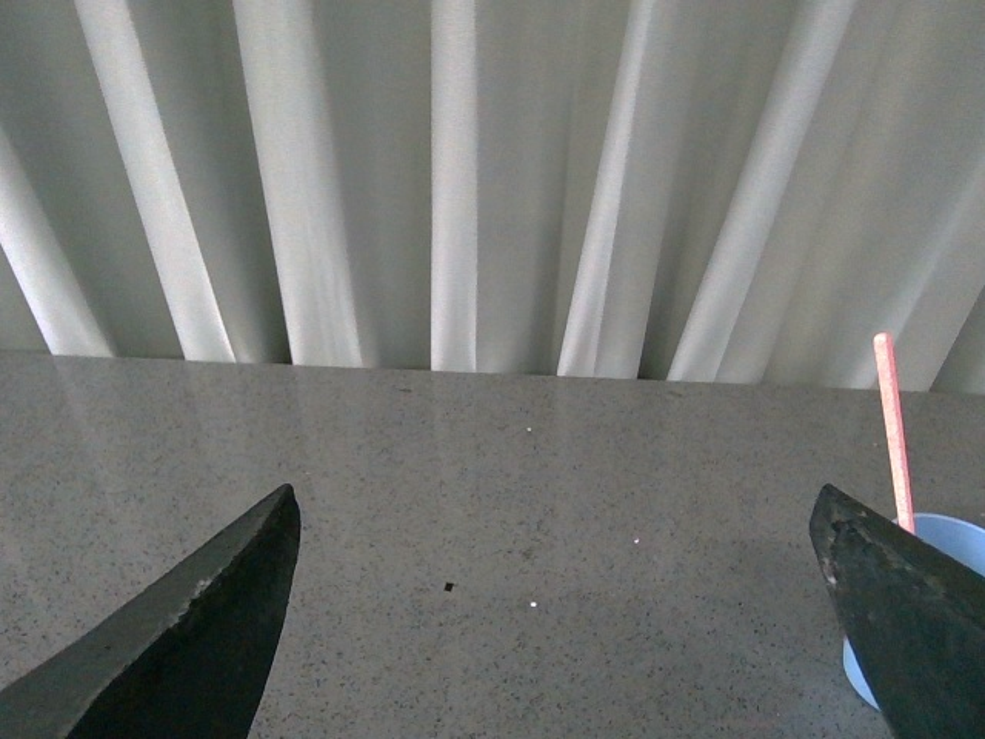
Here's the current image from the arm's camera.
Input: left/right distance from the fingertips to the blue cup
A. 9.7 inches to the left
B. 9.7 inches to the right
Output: B
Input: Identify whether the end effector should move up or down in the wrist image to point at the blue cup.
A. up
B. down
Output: B
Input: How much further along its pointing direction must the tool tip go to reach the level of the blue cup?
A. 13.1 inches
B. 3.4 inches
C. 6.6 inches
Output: C
